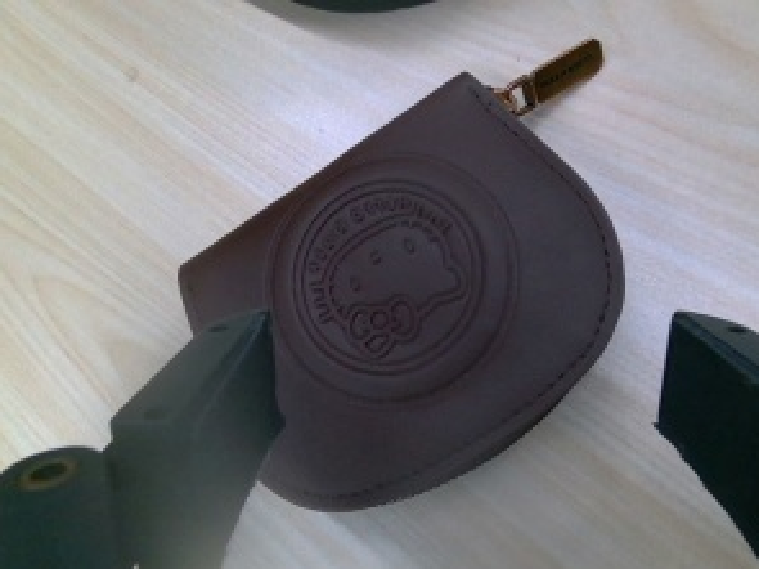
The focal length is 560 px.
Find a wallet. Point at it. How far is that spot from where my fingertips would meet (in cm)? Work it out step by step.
Where the fingertips would meet: at (462, 341), depth ≈ 11.2 cm
Wallet: at (428, 263), depth ≈ 13.6 cm
Ahead = object depth − fingertip depth = 13.6 − 11.2 = 2.4 cm
Right of the fingertips ≈ -0.6 cm
Down from the fingertips ≈ -1.7 cm
Distance = √(ahead² + right² + down²) = √(2.4² + (-0.6)² + (-1.7)²) = 3.0 cm
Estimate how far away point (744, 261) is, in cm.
14.5
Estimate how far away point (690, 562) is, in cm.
13.7
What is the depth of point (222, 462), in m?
0.076
